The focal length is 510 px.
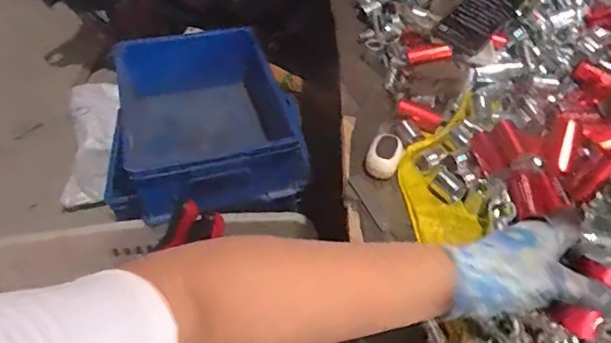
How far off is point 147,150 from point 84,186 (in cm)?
29.9

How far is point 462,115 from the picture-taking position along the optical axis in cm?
71.3

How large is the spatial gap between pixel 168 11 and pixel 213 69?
530 mm

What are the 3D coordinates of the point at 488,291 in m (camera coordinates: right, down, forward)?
(0.134, 0.088, 0.374)

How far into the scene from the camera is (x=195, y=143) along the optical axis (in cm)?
102.9

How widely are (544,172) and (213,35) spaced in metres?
0.751

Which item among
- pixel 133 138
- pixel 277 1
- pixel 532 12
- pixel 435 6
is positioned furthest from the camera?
pixel 277 1

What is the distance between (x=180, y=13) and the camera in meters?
1.578

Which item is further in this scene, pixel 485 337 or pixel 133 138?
pixel 133 138

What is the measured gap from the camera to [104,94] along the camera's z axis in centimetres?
133.1

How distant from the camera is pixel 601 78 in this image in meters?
0.672

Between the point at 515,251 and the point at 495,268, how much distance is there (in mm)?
22

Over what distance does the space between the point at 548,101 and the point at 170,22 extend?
1.232 m

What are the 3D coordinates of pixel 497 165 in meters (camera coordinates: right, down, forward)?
(0.236, -0.008, 0.631)

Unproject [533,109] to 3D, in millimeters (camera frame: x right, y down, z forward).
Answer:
(311, -85, 702)

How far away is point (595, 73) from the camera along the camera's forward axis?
67.9cm

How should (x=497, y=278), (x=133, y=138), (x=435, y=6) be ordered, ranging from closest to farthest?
(x=497, y=278), (x=435, y=6), (x=133, y=138)

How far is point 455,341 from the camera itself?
0.492 m

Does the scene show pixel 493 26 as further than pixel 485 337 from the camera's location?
Yes

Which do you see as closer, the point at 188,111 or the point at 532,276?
the point at 532,276

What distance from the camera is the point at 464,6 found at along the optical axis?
2.525 ft

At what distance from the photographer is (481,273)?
37.6 centimetres

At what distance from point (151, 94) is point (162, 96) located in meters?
0.026
